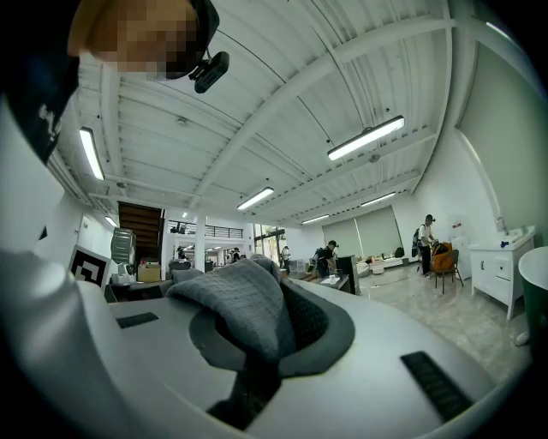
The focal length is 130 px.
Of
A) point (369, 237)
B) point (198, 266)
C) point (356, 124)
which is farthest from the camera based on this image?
point (369, 237)

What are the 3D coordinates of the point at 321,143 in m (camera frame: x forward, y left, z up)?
(1.927, -0.771, 1.175)

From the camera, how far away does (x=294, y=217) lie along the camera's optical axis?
5006 mm

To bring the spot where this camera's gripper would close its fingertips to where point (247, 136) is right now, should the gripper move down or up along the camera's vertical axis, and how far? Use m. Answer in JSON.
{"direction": "up", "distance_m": 1.042}

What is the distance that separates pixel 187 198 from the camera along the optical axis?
3.178 metres

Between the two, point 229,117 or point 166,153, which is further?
point 166,153

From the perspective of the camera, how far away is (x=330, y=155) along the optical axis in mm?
1725

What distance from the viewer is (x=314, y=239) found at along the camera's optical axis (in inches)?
200.73

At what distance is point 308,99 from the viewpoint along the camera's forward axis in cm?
122.4

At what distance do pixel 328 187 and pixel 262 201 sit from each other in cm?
195.0

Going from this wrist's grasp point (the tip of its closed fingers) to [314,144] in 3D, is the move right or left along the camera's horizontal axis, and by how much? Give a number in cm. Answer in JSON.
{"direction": "right", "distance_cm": 66.6}

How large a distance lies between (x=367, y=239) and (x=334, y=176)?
350.4cm

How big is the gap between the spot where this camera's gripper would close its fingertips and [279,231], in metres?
5.181

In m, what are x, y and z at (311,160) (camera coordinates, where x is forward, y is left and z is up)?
(2.342, -0.698, 1.036)

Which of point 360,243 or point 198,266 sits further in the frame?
point 360,243

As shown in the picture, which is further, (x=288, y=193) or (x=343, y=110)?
(x=288, y=193)

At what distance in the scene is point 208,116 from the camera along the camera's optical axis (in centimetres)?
129.5

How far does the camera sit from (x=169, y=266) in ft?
9.281

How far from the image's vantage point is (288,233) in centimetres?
546.9

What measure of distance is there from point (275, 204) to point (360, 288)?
11.416ft

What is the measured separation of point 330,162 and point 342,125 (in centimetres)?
86.8

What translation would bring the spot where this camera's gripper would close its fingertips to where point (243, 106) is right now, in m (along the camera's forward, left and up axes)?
(1.162, 0.363, 1.340)

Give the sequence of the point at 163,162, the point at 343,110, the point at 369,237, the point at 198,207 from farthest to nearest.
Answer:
1. the point at 369,237
2. the point at 198,207
3. the point at 163,162
4. the point at 343,110

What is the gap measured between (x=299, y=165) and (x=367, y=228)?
157.75 inches

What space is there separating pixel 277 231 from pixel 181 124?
4.606 m

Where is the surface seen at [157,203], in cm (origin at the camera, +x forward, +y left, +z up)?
(283.6, 320.4, 30.7)

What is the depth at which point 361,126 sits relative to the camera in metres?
1.555
